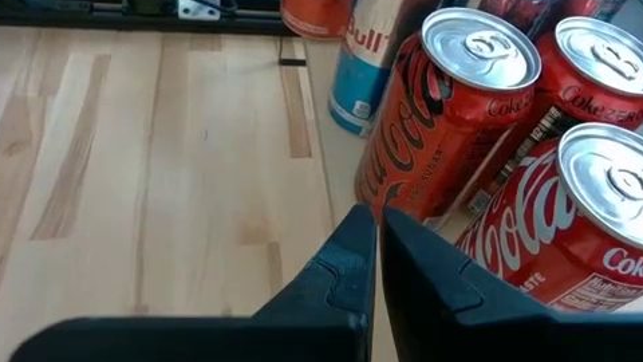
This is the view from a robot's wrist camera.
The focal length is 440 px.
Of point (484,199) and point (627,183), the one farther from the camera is point (484,199).
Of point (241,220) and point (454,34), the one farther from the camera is point (241,220).
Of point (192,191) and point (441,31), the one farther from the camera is point (192,191).
